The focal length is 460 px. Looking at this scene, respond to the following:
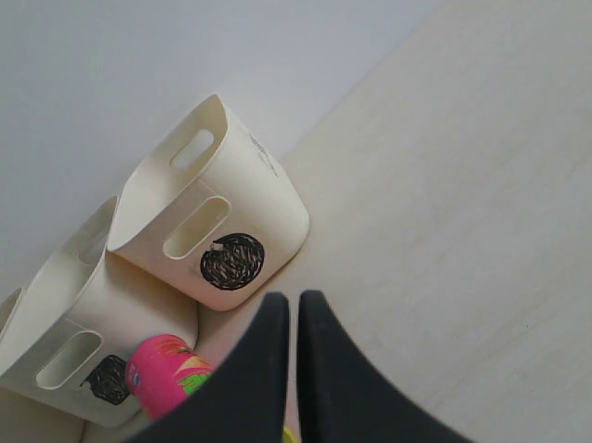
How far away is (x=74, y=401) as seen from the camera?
1.591 ft

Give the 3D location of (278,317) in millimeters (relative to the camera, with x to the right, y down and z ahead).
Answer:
(-4, 21, 100)

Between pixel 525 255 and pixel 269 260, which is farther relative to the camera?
pixel 269 260

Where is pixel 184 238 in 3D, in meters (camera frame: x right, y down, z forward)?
(-0.108, 0.016, 0.446)

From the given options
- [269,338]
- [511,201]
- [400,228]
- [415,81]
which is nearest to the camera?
[269,338]

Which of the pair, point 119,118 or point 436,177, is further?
point 119,118

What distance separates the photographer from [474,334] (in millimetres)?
299

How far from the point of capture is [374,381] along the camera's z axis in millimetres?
78

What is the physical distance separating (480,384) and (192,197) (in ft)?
0.908

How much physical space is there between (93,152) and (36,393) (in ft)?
1.006

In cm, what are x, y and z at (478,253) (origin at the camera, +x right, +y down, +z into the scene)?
(13.2, 2.3, 33.6)

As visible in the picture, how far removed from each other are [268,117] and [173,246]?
283mm

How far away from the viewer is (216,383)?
0.252 feet

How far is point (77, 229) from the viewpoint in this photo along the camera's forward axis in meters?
0.652

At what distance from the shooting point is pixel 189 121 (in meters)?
0.624

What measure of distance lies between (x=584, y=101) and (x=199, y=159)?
1.551 feet

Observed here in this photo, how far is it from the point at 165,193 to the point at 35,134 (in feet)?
0.585

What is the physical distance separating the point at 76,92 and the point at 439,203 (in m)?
0.468

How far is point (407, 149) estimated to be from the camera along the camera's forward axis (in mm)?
481

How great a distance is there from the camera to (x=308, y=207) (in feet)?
1.799

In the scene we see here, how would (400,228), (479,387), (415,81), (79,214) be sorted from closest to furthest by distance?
(479,387)
(400,228)
(415,81)
(79,214)

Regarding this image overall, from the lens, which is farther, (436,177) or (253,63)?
(253,63)

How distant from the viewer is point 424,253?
0.373m
